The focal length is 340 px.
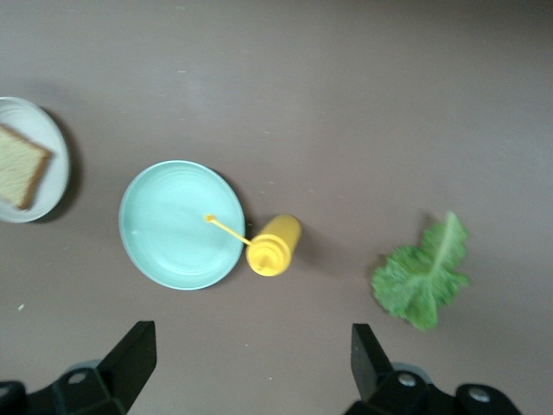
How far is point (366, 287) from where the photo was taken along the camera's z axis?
0.494 metres

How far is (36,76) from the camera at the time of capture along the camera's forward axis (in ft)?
1.740

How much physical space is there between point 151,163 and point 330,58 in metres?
0.309

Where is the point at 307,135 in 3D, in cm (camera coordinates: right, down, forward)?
(4.0, -10.5, 47.5)

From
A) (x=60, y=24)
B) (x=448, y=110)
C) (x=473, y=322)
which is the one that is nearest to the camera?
(x=448, y=110)

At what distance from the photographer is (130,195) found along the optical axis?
1.670ft

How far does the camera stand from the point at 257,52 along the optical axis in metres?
0.470

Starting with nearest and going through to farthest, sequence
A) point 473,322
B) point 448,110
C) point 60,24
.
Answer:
point 448,110 → point 473,322 → point 60,24

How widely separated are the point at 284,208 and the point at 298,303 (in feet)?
0.485

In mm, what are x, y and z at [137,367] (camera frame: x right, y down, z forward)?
(-55, 62, 130)

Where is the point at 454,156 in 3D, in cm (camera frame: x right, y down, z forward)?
(23.6, -7.0, 44.8)

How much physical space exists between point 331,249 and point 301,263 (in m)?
0.050

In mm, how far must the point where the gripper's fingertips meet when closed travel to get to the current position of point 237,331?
404

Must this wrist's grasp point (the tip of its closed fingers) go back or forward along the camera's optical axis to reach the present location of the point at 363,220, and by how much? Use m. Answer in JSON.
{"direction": "forward", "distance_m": 0.317}

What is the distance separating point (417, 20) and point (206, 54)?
0.952ft

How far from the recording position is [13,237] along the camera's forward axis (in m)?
0.584

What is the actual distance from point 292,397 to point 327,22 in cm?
56.7

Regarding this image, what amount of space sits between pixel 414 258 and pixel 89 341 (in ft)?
1.856

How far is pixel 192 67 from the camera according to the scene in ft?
1.600

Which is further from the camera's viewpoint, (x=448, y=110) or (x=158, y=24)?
(x=158, y=24)

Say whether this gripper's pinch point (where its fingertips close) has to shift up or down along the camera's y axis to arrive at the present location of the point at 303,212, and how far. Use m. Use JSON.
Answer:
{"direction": "up", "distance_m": 0.055}

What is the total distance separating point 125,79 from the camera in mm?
507

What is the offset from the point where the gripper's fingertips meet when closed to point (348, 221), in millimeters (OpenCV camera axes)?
(112, -41, 320)

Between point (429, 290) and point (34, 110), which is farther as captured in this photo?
point (34, 110)

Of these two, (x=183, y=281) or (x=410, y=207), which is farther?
(x=183, y=281)

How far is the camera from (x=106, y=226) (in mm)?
551

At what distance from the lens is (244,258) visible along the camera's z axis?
519 mm
